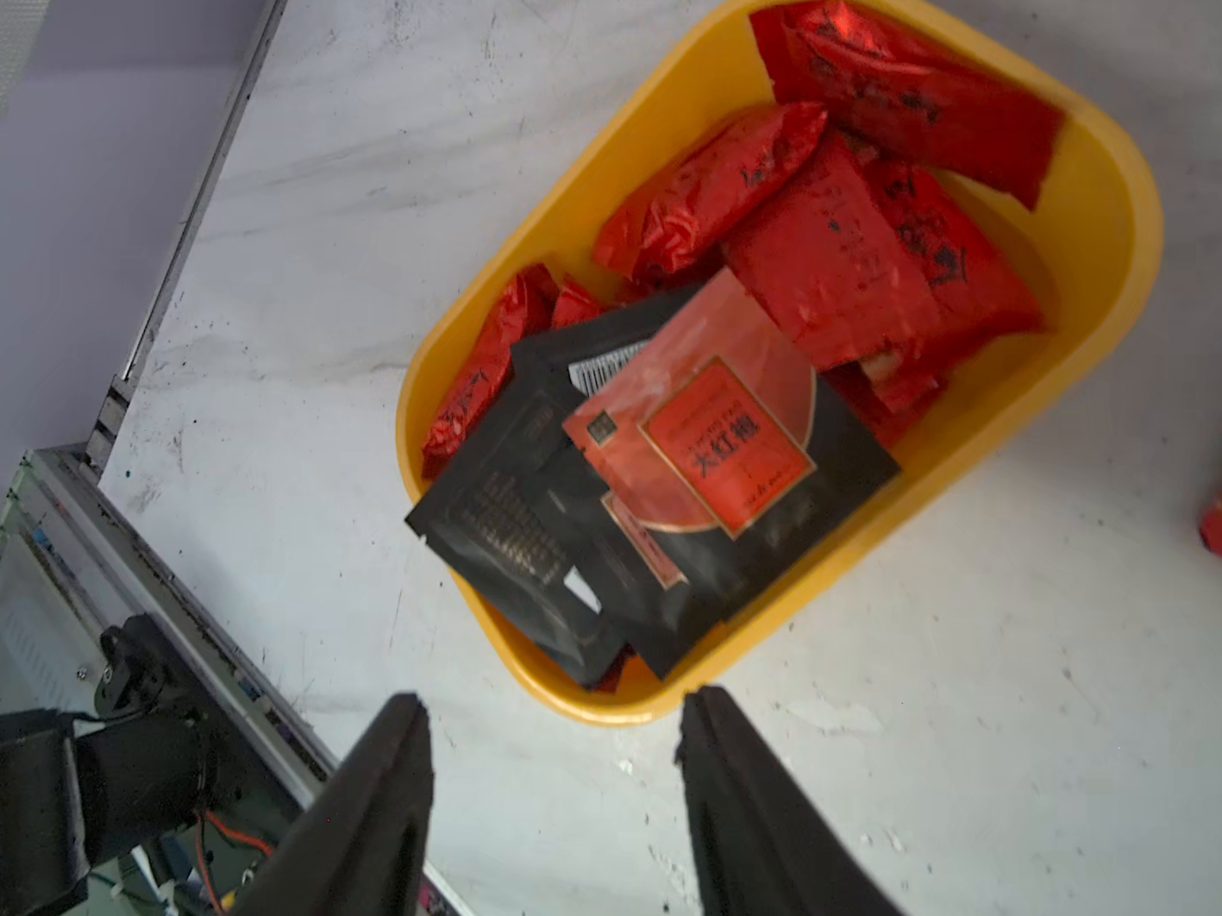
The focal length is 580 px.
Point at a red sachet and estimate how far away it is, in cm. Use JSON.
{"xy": [903, 90], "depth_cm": 18.5}
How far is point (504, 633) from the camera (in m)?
0.216
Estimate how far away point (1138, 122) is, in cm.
20.7
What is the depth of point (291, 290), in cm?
39.2
